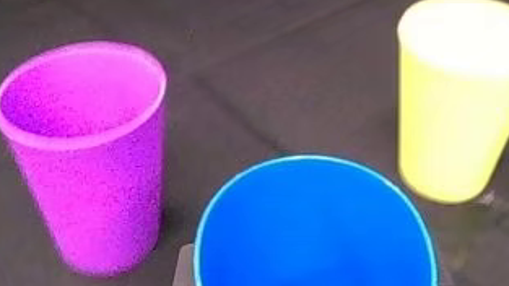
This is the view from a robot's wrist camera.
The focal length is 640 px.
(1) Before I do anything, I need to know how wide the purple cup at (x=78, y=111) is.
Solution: 5.4 cm
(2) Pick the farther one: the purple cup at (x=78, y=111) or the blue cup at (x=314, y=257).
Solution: the purple cup
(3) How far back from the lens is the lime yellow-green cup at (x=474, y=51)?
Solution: 27.1 cm
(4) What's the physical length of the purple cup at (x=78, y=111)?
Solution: 9.5 cm
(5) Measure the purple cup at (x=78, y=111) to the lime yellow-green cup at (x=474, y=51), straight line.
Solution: 17.1 cm
